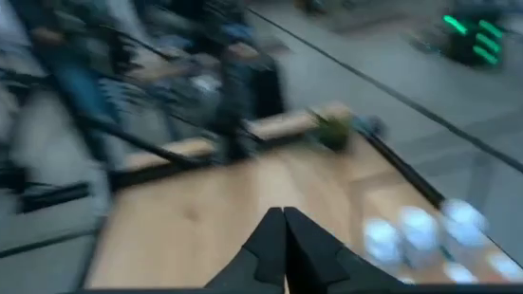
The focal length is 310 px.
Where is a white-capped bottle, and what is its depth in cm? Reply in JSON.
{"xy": [464, 222], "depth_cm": 41.6}
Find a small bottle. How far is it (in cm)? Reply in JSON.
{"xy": [418, 223], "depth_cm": 42.2}
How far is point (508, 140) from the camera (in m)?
2.058
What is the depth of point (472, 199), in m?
1.698
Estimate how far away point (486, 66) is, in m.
3.004
